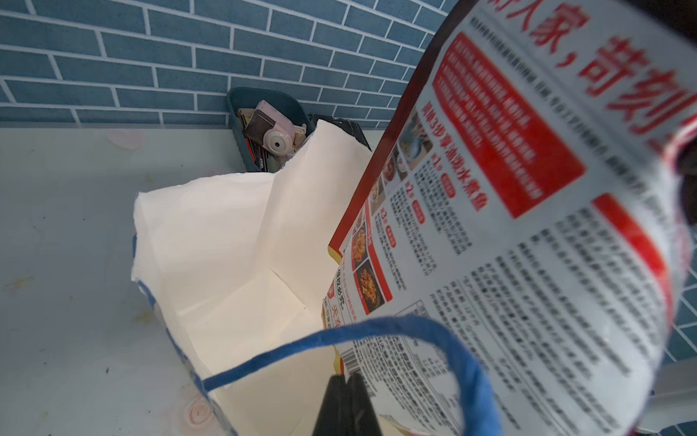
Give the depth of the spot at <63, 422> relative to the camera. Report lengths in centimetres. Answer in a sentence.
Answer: Seen from the camera, the spot at <63, 422> lies at a depth of 24.9 centimeters.
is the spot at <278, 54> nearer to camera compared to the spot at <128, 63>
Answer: no
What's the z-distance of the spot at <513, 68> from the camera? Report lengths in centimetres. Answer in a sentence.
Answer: Along the camera's viewing axis, the spot at <513, 68> is 10.6 centimeters out.
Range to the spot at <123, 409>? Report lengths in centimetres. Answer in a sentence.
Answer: The spot at <123, 409> is at a depth of 27.2 centimeters.
